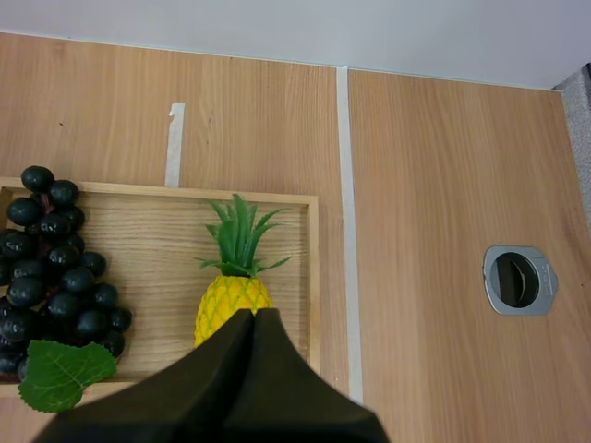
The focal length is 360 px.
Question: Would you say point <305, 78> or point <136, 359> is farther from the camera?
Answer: point <305, 78>

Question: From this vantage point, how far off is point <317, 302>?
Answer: 29.8 cm

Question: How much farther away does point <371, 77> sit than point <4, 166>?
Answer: 8.1 cm

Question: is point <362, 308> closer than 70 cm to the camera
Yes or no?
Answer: yes

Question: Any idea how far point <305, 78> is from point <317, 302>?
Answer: 22.9 cm

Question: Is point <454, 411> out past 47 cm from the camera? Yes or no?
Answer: no

